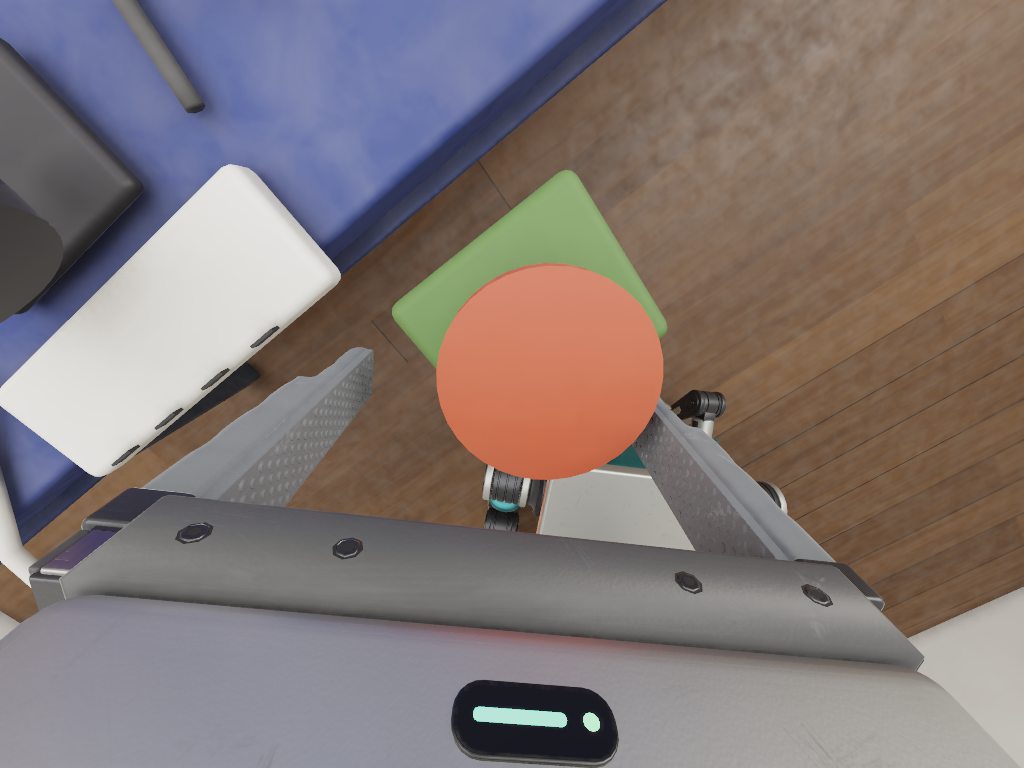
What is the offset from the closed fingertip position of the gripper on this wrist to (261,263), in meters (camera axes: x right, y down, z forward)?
(-0.157, -0.081, 0.057)

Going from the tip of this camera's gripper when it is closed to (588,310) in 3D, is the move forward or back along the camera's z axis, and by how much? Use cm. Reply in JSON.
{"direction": "back", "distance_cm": 6.2}

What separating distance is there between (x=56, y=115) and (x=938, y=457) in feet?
6.120

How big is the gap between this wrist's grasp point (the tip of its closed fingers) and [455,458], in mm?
1024

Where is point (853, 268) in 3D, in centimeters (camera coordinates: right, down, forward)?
(85.3, -28.9, 102.7)

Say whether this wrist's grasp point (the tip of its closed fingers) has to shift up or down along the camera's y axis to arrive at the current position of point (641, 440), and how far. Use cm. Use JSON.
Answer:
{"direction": "down", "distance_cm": 2.3}

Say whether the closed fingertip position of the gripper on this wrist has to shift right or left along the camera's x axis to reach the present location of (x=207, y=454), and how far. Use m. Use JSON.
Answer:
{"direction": "left", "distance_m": 0.071}

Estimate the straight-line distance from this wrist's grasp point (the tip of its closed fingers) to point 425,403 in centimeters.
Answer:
95.6

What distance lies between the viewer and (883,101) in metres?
0.902

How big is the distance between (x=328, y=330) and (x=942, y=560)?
2060 millimetres

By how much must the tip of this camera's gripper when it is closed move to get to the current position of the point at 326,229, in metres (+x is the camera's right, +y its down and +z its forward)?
(-0.124, -0.110, 0.077)

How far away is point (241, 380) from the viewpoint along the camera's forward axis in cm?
102.1

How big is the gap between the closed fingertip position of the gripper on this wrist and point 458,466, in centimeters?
103.7

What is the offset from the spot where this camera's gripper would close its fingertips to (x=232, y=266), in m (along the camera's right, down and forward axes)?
(-0.176, -0.079, 0.058)

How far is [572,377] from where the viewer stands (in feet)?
0.510

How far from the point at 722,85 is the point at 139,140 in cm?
105.1

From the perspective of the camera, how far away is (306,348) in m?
1.073

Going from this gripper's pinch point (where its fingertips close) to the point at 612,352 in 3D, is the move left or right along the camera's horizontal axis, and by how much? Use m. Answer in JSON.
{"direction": "right", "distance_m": 0.042}

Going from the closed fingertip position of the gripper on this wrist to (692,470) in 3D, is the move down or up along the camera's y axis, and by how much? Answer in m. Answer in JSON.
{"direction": "down", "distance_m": 0.027}

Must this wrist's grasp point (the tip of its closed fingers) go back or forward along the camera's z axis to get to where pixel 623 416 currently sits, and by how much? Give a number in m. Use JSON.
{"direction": "back", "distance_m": 0.047}
